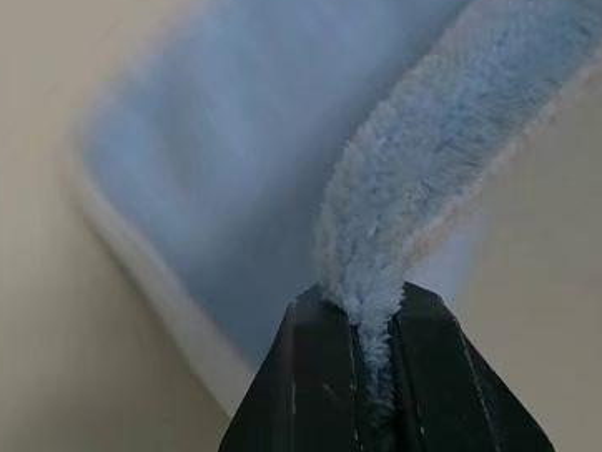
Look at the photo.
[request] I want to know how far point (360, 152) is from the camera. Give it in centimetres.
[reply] 8.3 cm
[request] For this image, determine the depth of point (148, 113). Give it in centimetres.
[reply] 20.5 cm
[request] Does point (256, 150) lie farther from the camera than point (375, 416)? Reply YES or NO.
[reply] YES
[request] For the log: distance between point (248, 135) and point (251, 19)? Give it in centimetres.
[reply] 4.1 cm
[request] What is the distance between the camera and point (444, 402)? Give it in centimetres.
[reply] 6.7 cm
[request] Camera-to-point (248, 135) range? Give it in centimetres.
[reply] 19.3 cm
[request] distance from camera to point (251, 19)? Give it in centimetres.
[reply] 20.8 cm
